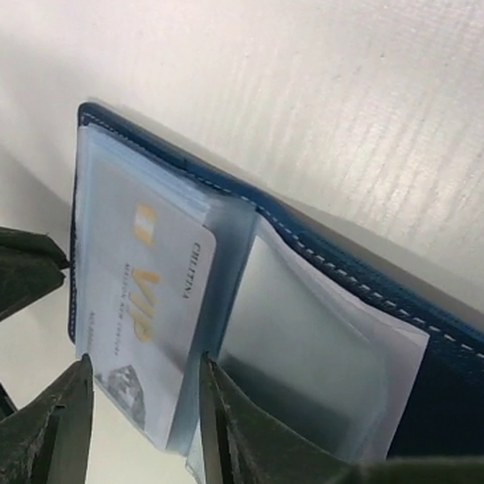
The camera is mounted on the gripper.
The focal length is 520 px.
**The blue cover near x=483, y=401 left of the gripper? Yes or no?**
No.

